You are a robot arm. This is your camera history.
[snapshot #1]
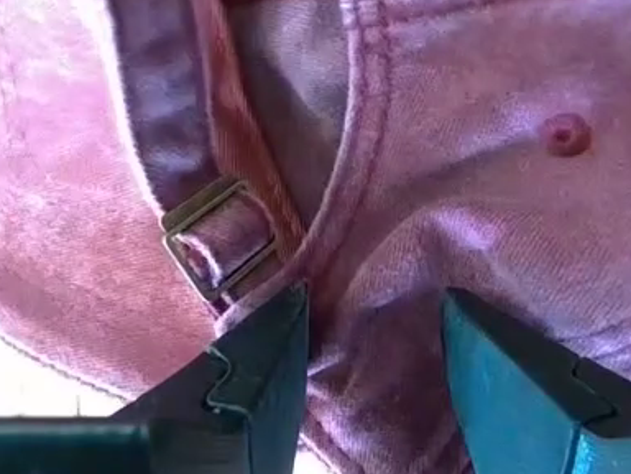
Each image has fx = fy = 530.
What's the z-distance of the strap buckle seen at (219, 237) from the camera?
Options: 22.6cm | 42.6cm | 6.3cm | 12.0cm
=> 12.0cm
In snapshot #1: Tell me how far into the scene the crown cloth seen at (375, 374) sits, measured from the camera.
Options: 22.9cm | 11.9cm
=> 11.9cm
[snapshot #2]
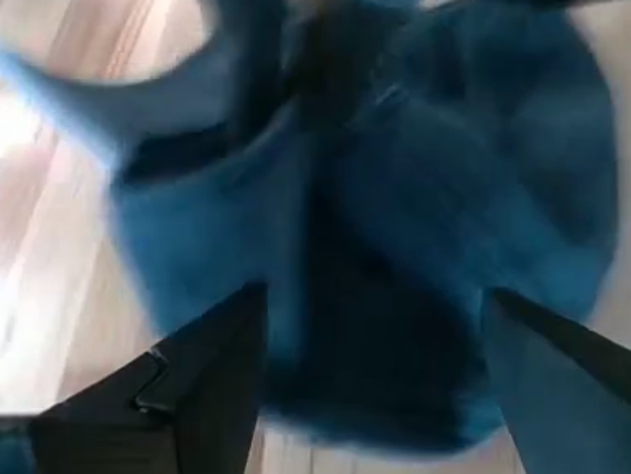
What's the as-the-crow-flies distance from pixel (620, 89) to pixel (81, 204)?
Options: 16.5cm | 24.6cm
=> 24.6cm
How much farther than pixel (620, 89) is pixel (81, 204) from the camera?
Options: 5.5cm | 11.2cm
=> 5.5cm
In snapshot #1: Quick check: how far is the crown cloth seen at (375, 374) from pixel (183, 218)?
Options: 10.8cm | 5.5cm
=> 5.5cm
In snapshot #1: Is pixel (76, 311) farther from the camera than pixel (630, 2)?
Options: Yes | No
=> Yes
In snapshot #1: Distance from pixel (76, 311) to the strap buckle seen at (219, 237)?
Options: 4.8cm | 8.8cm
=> 4.8cm
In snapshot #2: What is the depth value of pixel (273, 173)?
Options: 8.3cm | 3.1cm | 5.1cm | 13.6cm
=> 13.6cm
